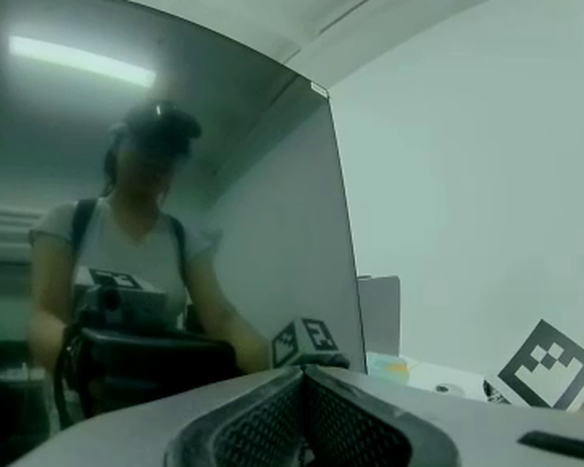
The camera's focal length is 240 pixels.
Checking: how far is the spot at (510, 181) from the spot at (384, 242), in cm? 78
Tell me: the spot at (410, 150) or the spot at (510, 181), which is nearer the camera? spot at (510, 181)
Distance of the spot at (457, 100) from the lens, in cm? 112
